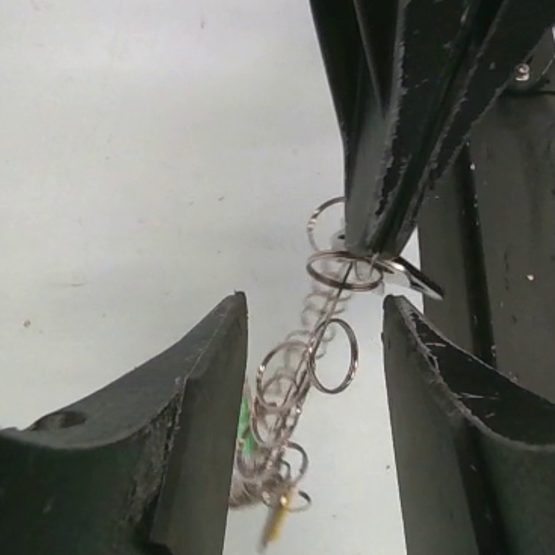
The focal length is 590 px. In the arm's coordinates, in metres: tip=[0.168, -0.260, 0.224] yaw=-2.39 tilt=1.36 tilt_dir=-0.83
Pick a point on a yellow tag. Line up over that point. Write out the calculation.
Yellow tag: pixel (272, 520)
Where the gripper would land: (304, 439)
Error right in the picture: about -0.017 m
Error up in the picture: about -0.043 m
Picture right, in the arm's axes = (cos(yaw), sin(yaw)) = (cos(-2.39), sin(-2.39)) = (-0.731, -0.683)
Picture up, in the arm's axes = (-sin(yaw), cos(yaw)) = (0.683, -0.731)
Move = error right * picture right + error up * picture up = -0.017 * (-0.731, -0.683) + (-0.043) * (0.683, -0.731) = (-0.017, 0.043) m
Goal = tip + move = (0.168, -0.260) + (-0.017, 0.043) = (0.151, -0.217) m
Distance to move = sqrt((-0.017)^2 + 0.043^2) = 0.046 m
Lined up before the move (within 0.02 m)? 0.046 >= 0.02, so no
